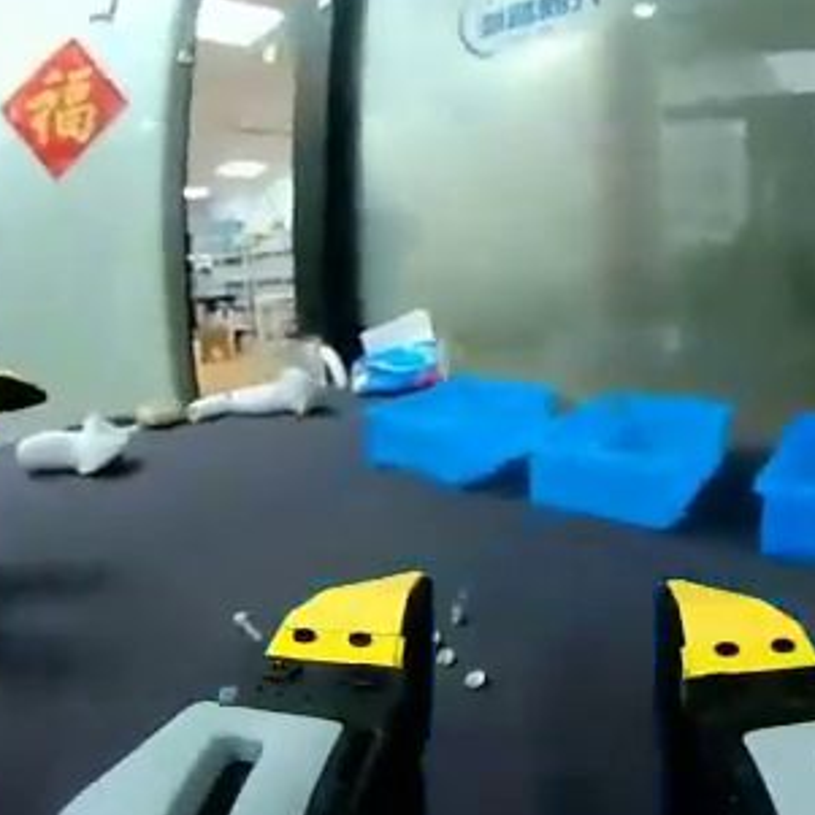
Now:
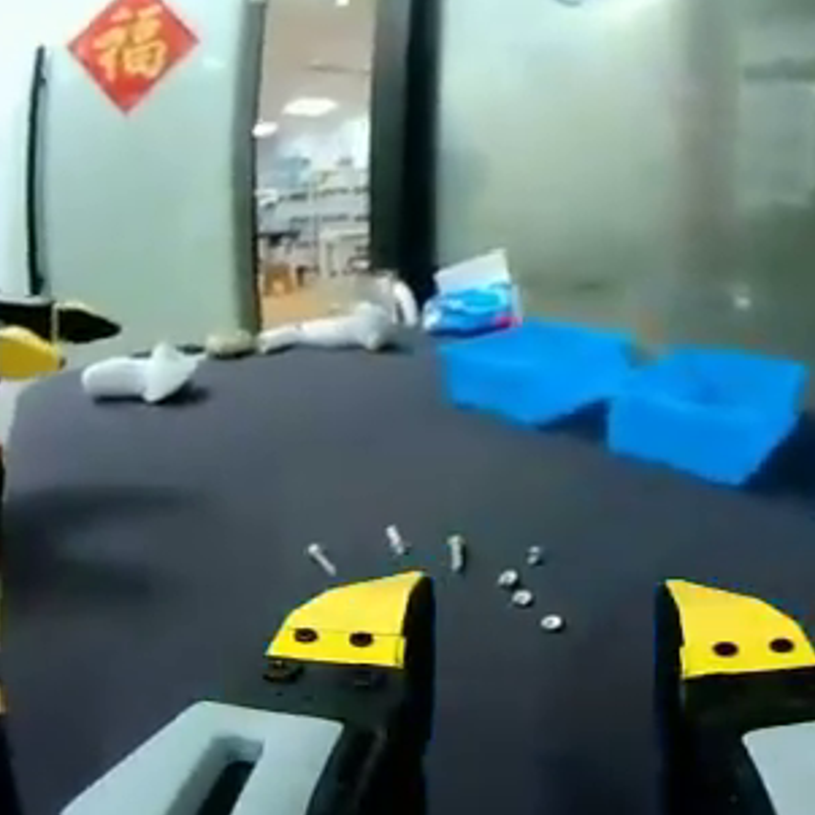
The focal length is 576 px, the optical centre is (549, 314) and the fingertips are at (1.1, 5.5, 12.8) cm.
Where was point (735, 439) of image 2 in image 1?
[659, 484]
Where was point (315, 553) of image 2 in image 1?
[242, 621]
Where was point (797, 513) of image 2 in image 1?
[725, 552]
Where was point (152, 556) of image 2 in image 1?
[91, 630]
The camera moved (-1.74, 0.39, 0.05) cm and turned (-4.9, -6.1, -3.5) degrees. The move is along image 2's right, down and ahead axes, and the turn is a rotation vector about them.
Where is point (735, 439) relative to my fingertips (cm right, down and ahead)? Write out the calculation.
Match in image 1: (659, 484)
Lens distortion: too large to triangulate
Depth by eye ≈ 35.2 cm
Right of the camera ≈ 12.0 cm
Down from the camera ≈ 8.1 cm
From the fingertips = (right, down, depth) - fingertips = (12.0, 8.1, 35.2) - (1.1, 5.5, 12.8) = (10.9, 2.6, 22.4) cm
Would closing now pinch that exact spot? no
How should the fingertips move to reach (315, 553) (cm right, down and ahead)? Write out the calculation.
Match in image 1: (242, 621)
Lens distortion: too large to triangulate
Depth by eye ≈ 26.1 cm
Right of the camera ≈ -12.0 cm
Down from the camera ≈ 12.4 cm
From the fingertips = (right, down, depth) - fingertips = (-12.0, 12.4, 26.1) - (1.1, 5.5, 12.8) = (-13.1, 6.9, 13.3) cm
Would closing now pinch that exact spot? no
